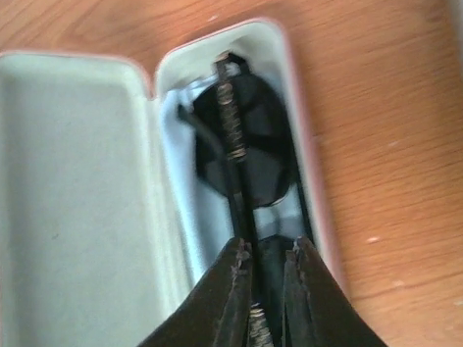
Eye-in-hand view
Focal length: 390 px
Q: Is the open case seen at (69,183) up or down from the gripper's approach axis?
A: down
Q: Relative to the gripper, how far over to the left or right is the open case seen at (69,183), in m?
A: left 0.084
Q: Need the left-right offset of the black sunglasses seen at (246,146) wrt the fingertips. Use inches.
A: left 0.4
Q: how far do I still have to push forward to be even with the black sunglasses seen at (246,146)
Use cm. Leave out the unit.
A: 7.0
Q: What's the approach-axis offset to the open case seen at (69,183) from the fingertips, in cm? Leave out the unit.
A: 5.9
